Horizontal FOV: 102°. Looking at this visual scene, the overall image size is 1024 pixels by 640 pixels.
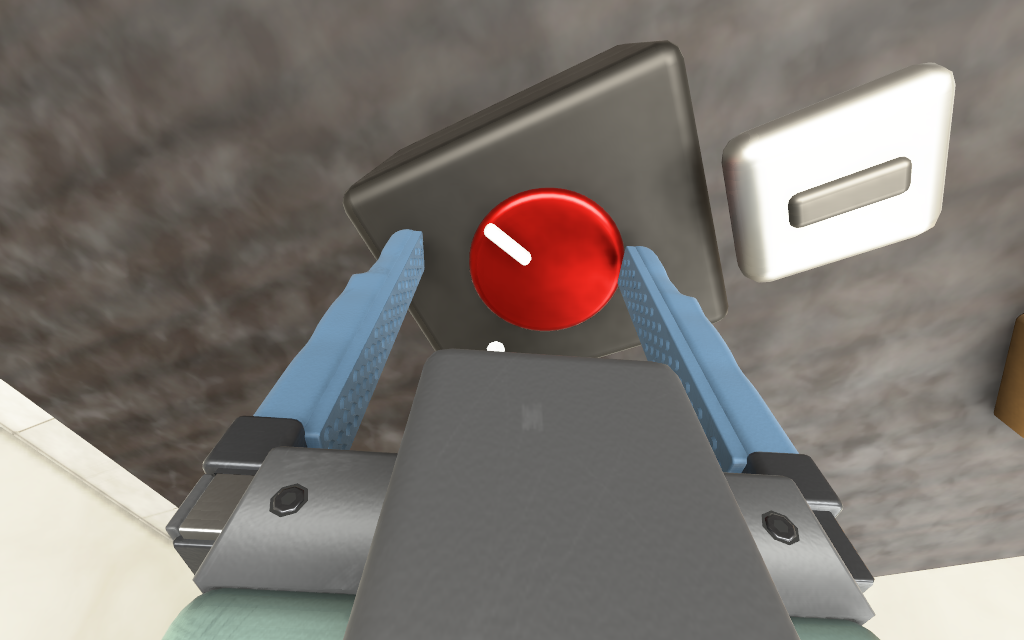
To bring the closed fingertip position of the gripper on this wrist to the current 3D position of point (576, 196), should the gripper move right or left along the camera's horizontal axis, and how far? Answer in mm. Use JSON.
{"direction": "right", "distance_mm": 20}

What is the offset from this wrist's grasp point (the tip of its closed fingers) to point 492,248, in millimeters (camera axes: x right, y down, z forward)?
(-12, -4, 4)

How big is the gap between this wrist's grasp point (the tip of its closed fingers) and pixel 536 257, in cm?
0.8

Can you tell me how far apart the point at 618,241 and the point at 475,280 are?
61 millimetres

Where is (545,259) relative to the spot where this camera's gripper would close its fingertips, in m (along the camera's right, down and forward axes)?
(0.009, 0.000, 0.006)

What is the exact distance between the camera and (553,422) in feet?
0.138

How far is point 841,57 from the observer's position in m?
0.246

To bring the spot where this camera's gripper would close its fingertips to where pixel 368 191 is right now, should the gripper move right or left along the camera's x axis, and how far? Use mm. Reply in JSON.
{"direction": "left", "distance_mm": 61}

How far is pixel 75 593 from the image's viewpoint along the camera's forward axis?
1.667 metres

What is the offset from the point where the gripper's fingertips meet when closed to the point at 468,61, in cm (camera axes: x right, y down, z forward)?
(-3.1, -13.3, 8.8)

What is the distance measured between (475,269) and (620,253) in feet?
0.198

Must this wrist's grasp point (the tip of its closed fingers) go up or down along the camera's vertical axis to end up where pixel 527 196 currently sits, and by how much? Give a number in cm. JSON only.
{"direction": "up", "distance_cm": 2.2}

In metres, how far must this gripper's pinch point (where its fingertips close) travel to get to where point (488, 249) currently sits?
0.015

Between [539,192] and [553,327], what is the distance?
6.1cm

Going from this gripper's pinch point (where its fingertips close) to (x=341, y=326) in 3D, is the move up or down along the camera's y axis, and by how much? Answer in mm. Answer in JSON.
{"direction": "down", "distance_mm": 26}

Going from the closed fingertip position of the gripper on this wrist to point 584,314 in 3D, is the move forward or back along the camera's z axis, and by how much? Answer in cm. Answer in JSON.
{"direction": "forward", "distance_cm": 2.0}

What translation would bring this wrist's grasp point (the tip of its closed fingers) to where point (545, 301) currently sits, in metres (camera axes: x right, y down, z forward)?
(0.010, 0.017, 0.017)

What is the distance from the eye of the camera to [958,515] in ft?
1.547

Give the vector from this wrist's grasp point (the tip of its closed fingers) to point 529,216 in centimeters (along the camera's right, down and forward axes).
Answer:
(0.2, -1.6, -0.3)

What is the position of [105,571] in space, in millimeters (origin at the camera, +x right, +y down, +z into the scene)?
(-1719, 1064, 1771)
